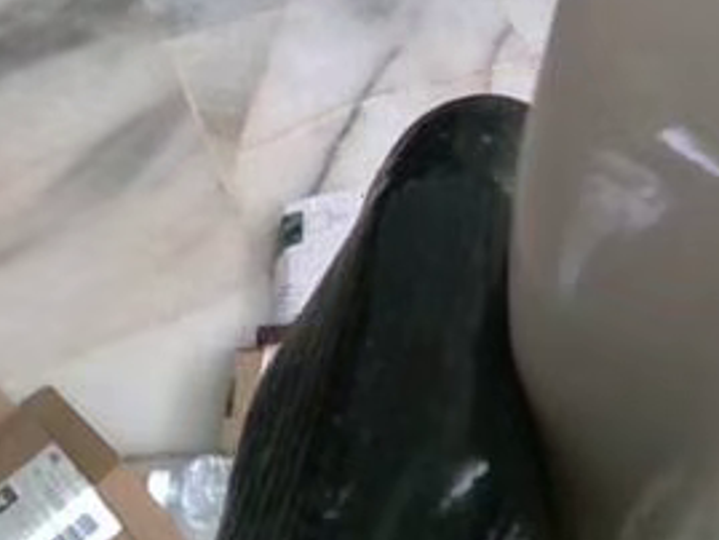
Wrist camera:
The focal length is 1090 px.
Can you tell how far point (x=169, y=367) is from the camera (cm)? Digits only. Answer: 86.8
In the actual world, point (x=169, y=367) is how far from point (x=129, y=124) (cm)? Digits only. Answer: 24.1
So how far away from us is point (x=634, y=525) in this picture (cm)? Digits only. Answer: 6.9
